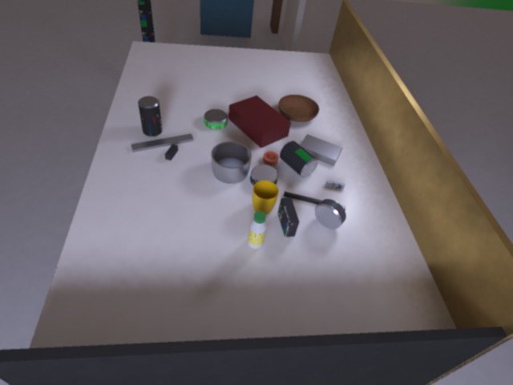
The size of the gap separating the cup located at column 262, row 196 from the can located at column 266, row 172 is 3 cm.
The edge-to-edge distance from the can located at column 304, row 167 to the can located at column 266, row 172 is 5 cm.
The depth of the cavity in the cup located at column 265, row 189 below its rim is 7 cm.
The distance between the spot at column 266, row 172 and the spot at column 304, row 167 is 12 cm.
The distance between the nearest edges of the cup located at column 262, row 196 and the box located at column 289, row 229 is 1 cm.
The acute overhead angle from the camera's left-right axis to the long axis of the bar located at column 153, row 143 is 24°.
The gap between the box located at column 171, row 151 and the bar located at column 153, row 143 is 2 cm.
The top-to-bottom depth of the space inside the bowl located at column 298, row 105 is 4 cm.
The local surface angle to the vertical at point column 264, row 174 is 90°.
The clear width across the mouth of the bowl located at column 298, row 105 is 15 cm.
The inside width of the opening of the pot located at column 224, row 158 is 11 cm.
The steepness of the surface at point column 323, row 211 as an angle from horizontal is 90°.
